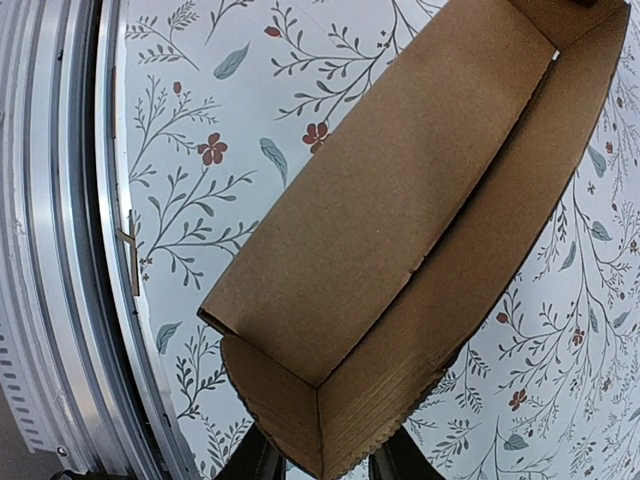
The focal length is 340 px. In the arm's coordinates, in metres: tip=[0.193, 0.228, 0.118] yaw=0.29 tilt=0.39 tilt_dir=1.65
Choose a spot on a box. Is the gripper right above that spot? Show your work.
Box: pixel (345, 307)
Spot straight below the gripper: (325, 414)
Offset right in the picture ≈ 0.009 m
Offset up in the picture ≈ 0.030 m
Picture right, in the arm's axes = (cos(yaw), sin(yaw)) = (cos(0.29), sin(0.29)) = (0.958, 0.286)
Picture up, in the arm's axes = (-sin(yaw), cos(yaw)) = (-0.286, 0.958)
Move = offset right × picture right + offset up × picture up = 0.009 × (0.958, 0.286) + 0.030 × (-0.286, 0.958) = (0.000, 0.031) m
Target = tip + move = (0.193, 0.228) + (0.000, 0.031) = (0.193, 0.259) m
Distance to move = √(0.000² + 0.031²) = 0.031 m
Lined up (within 0.02 m)? 0.031 ≥ 0.02, so no
